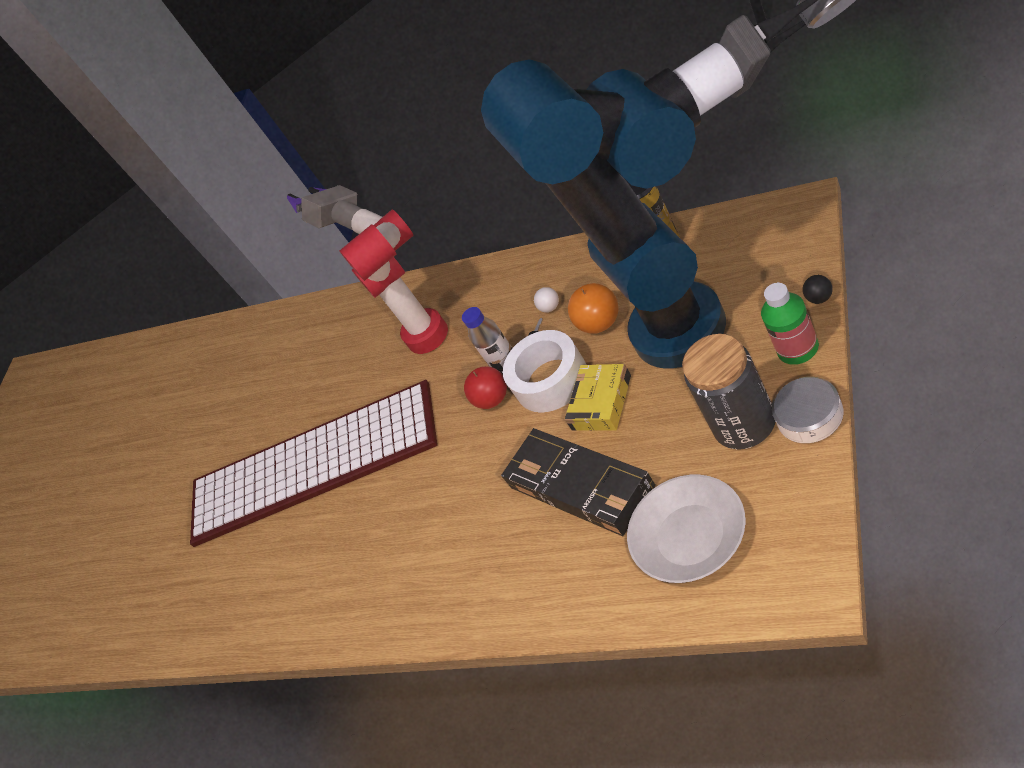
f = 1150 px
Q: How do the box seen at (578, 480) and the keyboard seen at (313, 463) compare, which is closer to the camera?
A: box
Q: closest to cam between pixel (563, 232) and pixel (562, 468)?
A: pixel (562, 468)
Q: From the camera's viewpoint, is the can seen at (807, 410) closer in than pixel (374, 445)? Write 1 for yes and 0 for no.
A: 1
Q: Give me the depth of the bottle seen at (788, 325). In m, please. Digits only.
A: 1.48
